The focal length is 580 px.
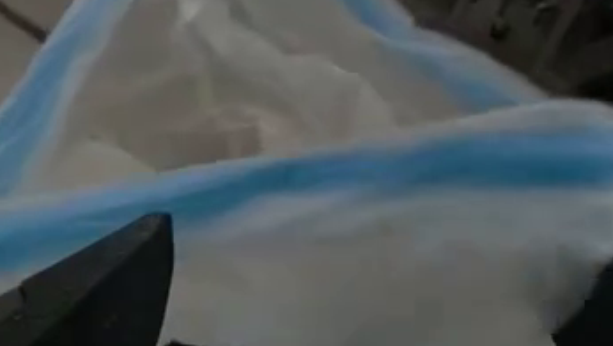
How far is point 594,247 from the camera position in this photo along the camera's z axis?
3.58 inches

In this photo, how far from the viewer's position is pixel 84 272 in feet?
0.262

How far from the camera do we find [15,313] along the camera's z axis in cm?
6.8

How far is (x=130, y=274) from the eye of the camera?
8.6cm

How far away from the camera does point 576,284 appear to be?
0.304ft

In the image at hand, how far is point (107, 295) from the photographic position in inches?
3.11
